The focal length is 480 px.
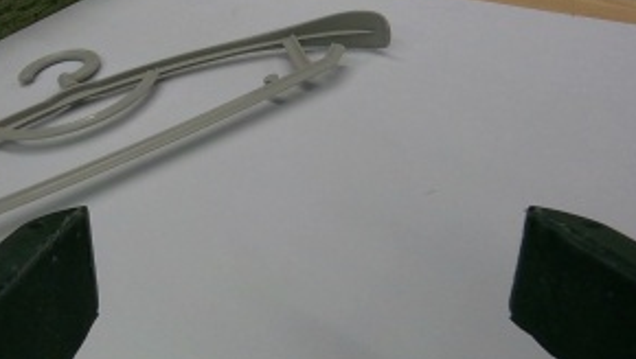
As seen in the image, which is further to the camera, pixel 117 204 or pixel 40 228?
pixel 117 204

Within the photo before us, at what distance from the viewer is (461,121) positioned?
0.954 ft

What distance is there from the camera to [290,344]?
189mm

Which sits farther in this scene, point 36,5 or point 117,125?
point 36,5

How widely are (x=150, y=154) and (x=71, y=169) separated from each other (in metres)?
0.049

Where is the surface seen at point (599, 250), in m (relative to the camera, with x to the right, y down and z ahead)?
(0.046, 0.012, 0.083)

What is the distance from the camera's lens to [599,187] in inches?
9.72

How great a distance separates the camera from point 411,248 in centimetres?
22.3

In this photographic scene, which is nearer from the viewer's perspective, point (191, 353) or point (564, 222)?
point (564, 222)

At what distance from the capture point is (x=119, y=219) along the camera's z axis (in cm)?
24.2

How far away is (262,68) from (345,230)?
0.164 meters

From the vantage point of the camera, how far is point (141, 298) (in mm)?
206

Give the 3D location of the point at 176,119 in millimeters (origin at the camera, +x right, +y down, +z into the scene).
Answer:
(-93, -40, 306)

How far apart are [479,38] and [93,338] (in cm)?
31.8

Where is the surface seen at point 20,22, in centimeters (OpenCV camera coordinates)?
(-27.9, -14.8, 42.2)

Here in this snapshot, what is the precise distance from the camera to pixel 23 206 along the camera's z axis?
9.84 inches

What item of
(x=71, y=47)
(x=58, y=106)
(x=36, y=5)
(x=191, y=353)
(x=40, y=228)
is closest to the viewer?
(x=40, y=228)

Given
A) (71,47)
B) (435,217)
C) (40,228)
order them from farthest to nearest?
1. (71,47)
2. (435,217)
3. (40,228)

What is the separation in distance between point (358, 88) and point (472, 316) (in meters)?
0.172

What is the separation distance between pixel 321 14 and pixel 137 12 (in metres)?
0.176

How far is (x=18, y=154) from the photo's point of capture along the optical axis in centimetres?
28.7

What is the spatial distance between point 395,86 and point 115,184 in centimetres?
18.7

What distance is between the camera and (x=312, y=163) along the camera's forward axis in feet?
0.884
